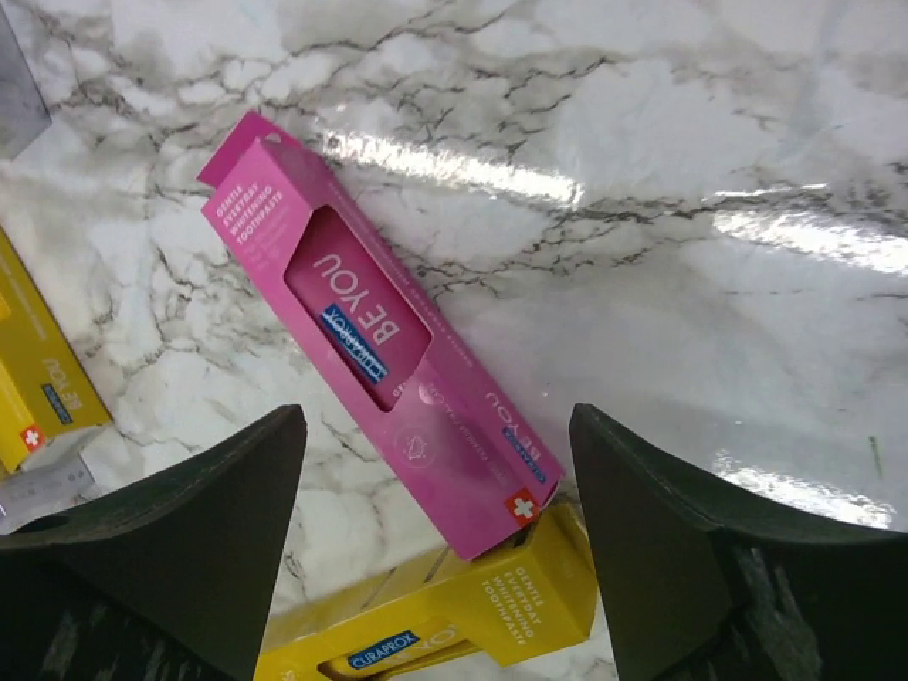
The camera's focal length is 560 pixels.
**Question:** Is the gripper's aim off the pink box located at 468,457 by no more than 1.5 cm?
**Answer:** No

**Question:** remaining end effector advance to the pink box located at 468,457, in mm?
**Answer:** 6 mm

